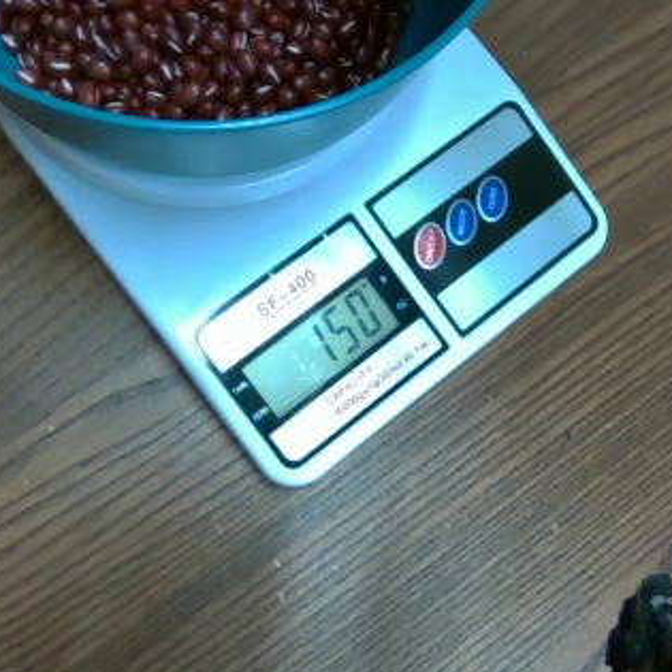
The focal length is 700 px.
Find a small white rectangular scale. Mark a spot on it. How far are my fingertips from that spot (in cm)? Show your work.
Where the fingertips would meet: pixel (291, 631), depth ≈ 9.5 cm
Small white rectangular scale: pixel (321, 291), depth ≈ 22.7 cm
Forward = object depth − fingertip depth = 22.7 − 9.5 = 13.2 cm
Right of the fingertips ≈ 0.8 cm
Down from the fingertips ≈ -6.5 cm
Total distance = √(forward² + right² + down²) = √(13.2² + 0.8² + (-6.5)²) = 14.7 cm
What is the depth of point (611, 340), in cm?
25.5
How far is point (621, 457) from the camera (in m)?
0.249
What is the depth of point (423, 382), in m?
0.230
